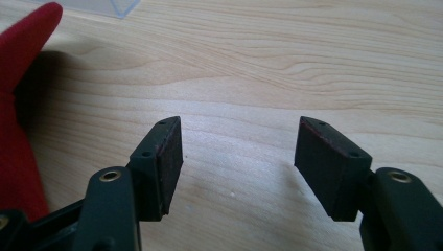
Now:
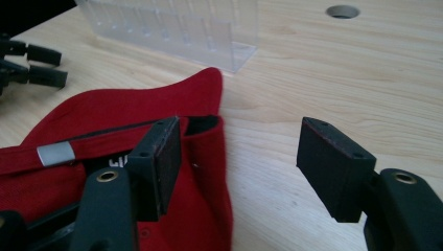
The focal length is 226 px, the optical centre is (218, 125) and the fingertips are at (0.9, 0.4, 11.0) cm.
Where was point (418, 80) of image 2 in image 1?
[363, 2]
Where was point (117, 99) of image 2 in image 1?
out of view
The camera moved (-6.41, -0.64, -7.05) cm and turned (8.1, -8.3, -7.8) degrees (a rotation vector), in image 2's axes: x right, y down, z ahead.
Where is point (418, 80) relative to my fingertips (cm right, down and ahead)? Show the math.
Match in image 1: (363, 2)
Lens distortion: small
Corrected for the turn = (363, 2) rotated by (-8.1, 8.3, 7.8) degrees = (418, 53)
Disparity in y = 53 - 80 = -27 px
Pixels from centre = 53 - 125 = -72 px
Depth = (focal length * move down - pixels from centre * move ahead) / disparity = (226 * (-0.64) - (-72) * (-7.05)) / (-27) = (-144.64 - 507.6) / (-27) = -652.24 / (-27) = 24.2 cm
Right of the camera ≈ 21.6 cm
Down from the camera ≈ -5.0 cm
From the fingertips = (right, down, depth) - fingertips = (21.6, -5.0, 24.2) - (0.9, 0.4, 11.0) = (20.7, -5.4, 13.2) cm
If I closed now, would that point be between the fingertips? no
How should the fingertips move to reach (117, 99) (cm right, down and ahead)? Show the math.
Match in image 1: out of view, so can't triangulate
Estimated depth ≈ 25.6 cm
Right of the camera = (x - centre x) * depth / focal length = (117 - 218) * 25.6 / 226 = -11.4 cm
Down from the camera = (y - centre y) * depth / focal length = (99 - 125) * 25.6 / 226 = -2.9 cm
From the fingertips = (right, down, depth) - fingertips = (-11.4, -2.9, 25.6) - (0.9, 0.4, 11.0) = (-12.3, -3.3, 14.6) cm
If I closed now, would that point be between the fingertips? no
